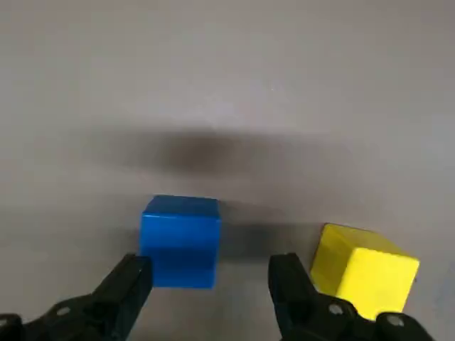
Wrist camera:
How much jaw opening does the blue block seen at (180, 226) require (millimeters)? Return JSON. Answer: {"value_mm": 49}
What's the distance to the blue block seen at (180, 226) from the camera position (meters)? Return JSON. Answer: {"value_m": 0.170}
